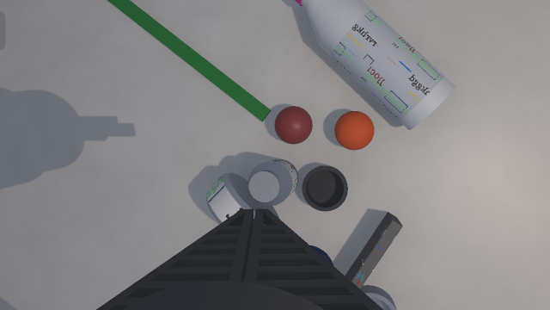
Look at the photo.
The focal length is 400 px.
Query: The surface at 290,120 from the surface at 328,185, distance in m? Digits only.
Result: 0.092
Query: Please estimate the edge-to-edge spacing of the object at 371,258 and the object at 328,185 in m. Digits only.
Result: 0.049
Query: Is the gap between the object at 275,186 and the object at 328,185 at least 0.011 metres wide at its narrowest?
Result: nope
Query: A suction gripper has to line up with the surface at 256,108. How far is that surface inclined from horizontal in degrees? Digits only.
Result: 1
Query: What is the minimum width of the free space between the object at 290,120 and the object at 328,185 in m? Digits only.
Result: 0.032
